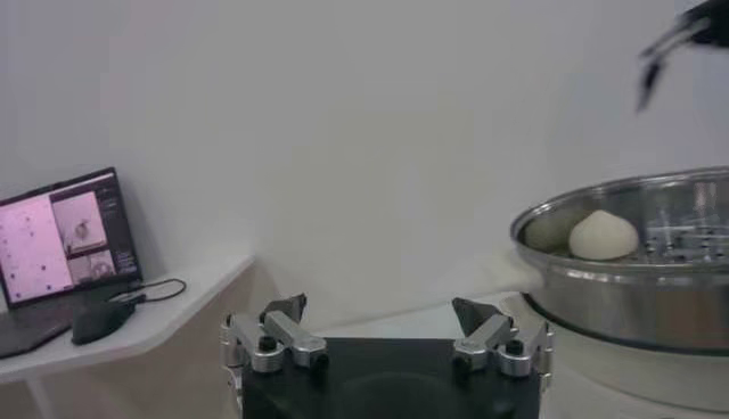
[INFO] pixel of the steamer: (638,285)
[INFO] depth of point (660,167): 656 millimetres
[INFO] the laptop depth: 823 millimetres
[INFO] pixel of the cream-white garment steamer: not in view
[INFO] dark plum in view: no
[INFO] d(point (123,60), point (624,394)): 989 millimetres
